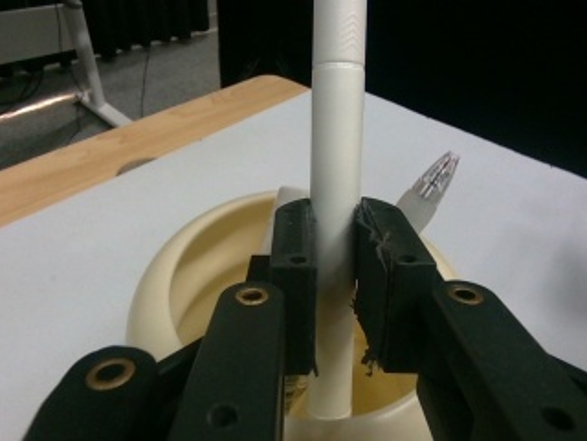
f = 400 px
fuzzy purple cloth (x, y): Not found
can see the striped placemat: No
sensor-to-surface at <61, 318> distance: 21 centimetres
white pen position in the image: <336, 138>
the surface at <576, 324> camera depth: 23 centimetres
